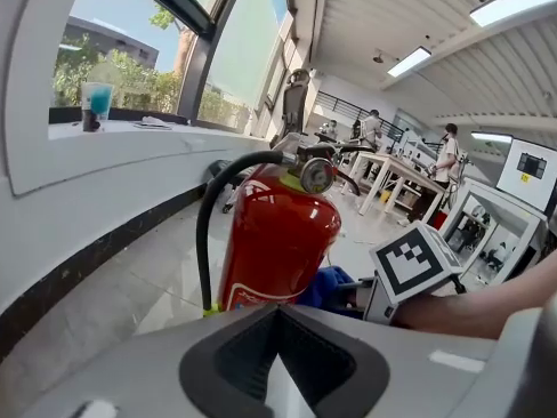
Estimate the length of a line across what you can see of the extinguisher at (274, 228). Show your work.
True size ≈ 14.4 cm
Edges: (199, 209), (332, 243)
Size in pixels = sqrt((332 - 199)^2 + (243 - 209)^2) = 137 px
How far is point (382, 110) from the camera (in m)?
3.892
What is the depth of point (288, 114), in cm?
151.2
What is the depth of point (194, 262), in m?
0.573
